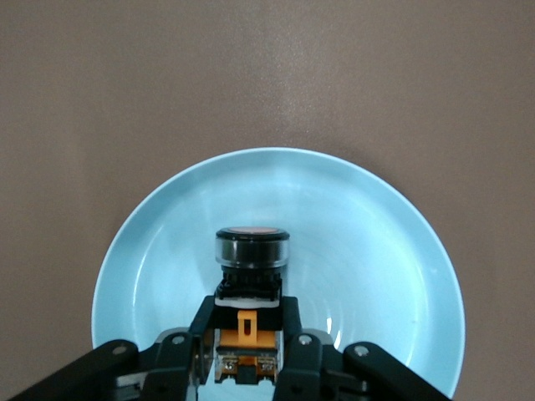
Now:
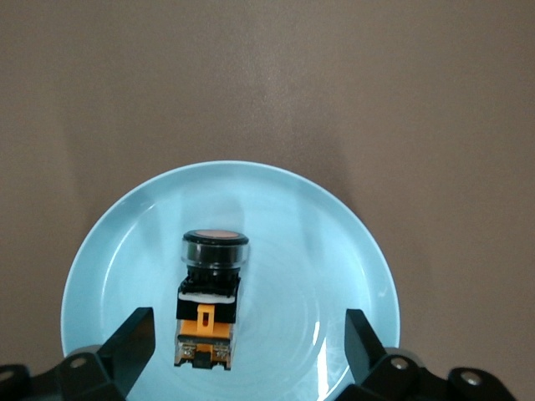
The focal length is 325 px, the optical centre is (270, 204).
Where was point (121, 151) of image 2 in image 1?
[144, 146]
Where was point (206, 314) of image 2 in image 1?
[247, 321]
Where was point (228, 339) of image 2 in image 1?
[275, 349]
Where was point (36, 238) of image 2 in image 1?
[60, 246]
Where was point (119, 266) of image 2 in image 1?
[147, 271]
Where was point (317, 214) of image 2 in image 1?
[365, 202]
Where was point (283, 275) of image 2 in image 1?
[329, 274]
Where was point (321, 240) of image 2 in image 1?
[371, 232]
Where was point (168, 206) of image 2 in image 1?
[197, 203]
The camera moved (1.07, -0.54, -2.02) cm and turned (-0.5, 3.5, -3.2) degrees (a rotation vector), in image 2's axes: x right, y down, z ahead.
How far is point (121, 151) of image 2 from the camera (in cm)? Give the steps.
Same point in image 1: (144, 146)
Lens distortion: small
With the camera's turn undone = (144, 146) rotated by (0.5, -3.5, 3.2) degrees = (124, 134)
Disparity in y = 134 - 151 = -17 px
Pixels from centre = 134 - 204 = -70 px
Depth = (focal length · move down - pixels from centre · move ahead) / disparity = (325 · (-0.54) - (-70) · (-2.02)) / (-17) = (-175.5 - 141.4) / (-17) = -316.9 / (-17) = 18.6 cm
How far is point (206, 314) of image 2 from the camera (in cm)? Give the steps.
Same point in image 1: (247, 321)
Lens distortion: small
With the camera's turn undone = (247, 321) rotated by (0.5, -3.5, 3.2) degrees = (221, 317)
Disparity in x = 221 - 206 = 15 px
Pixels from centre = 221 - 270 = -49 px
Depth = (focal length · move right - pixels from centre · move ahead) / disparity = (325 · 1.07 - (-49) · (-2.02)) / 15 = (347.75 - 98.98) / 15 = 248.77 / 15 = 16.6 cm
